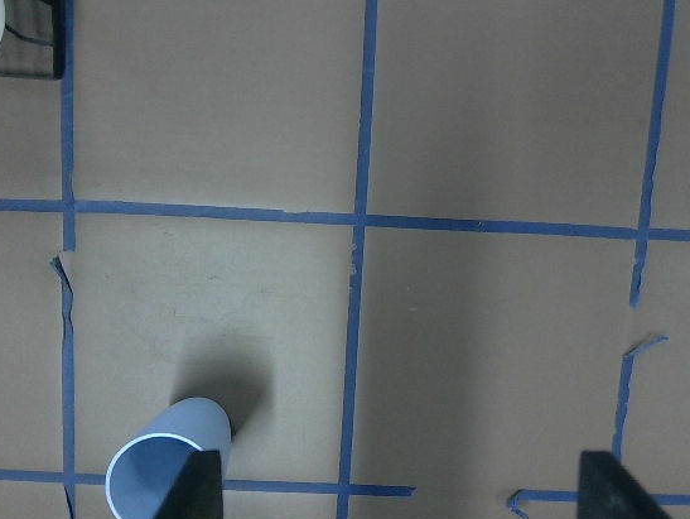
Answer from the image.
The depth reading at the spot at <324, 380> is 50.5 cm.
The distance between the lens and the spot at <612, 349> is 50.5 cm.
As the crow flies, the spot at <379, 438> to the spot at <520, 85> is 32.2 cm.
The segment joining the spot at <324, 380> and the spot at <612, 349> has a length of 25.0 cm.
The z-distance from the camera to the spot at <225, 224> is 48.6 cm.
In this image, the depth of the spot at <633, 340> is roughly 50.4 cm.
